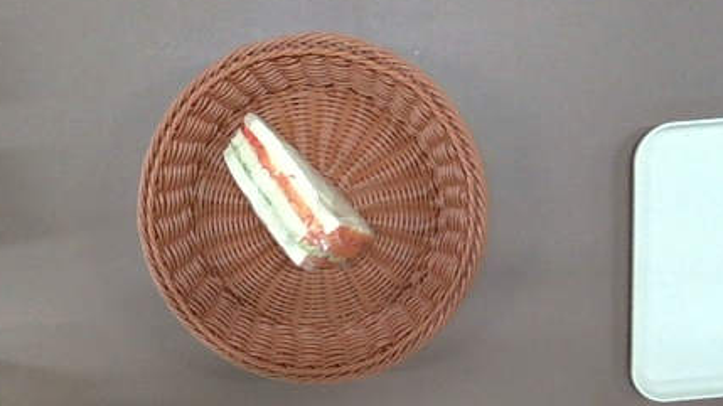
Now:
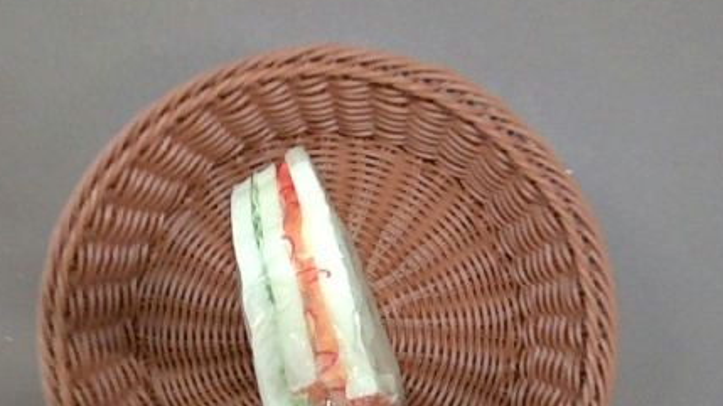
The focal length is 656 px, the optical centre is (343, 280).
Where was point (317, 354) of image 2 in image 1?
[303, 219]
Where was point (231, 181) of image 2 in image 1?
[220, 149]
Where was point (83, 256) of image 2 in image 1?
[159, 229]
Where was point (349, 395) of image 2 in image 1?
[326, 231]
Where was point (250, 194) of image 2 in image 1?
[234, 152]
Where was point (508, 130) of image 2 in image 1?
[361, 51]
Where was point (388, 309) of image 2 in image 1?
[342, 183]
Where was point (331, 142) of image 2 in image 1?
[267, 100]
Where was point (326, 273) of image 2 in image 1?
[291, 177]
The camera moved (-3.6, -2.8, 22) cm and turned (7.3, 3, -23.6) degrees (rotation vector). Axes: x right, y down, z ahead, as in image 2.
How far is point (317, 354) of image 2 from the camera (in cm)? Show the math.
Match in image 1: (303, 219)
Lens distortion: small
With the camera's turn undone = (303, 219) rotated by (-7.3, -3, 23.6) degrees = (280, 282)
Shift in y = 282 - 354 = -72 px
Pixels from centre = 282 - 280 = 2 px
Depth = (focal length * move down - pixels from centre * move ahead) / shift = (656 * (-2.8) - 2 * 22) / (-72) = (-1836.8 - 44) / (-72) = -1880.8 / (-72) = 26.1 cm
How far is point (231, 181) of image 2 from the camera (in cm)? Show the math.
Match in image 1: (220, 149)
Lens distortion: small
With the camera's turn undone = (220, 149) rotated by (-7.3, -3, 23.6) degrees = (233, 187)
Shift in y = 187 - 181 = 6 px, too small to triangulate
Depth: about 36.4 cm
